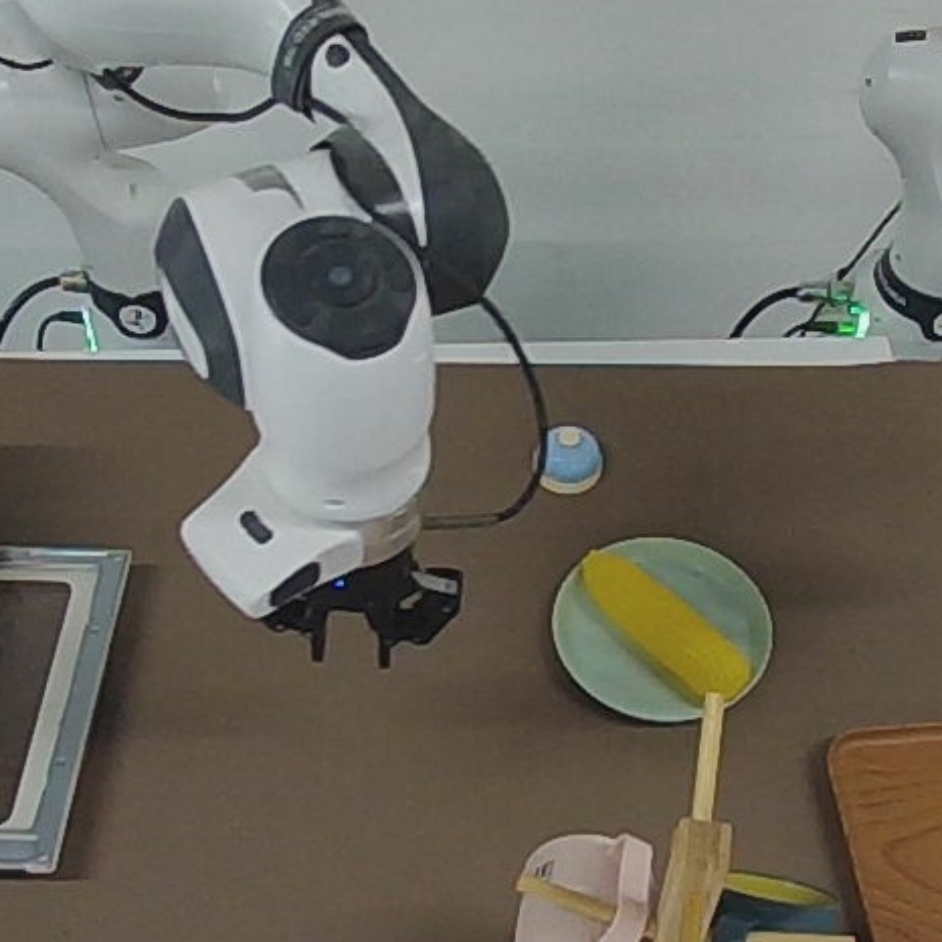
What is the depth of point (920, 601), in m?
1.083
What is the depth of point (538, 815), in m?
0.960
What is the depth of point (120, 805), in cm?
95.9
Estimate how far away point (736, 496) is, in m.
1.148
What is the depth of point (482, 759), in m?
0.987
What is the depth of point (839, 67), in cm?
167.2
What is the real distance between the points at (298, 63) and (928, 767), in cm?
67.9
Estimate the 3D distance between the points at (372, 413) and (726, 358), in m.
0.765
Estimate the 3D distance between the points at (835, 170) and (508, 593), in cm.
105.9
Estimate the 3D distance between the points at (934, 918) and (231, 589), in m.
0.574
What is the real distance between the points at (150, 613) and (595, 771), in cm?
40.5
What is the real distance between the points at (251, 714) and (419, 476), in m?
0.433
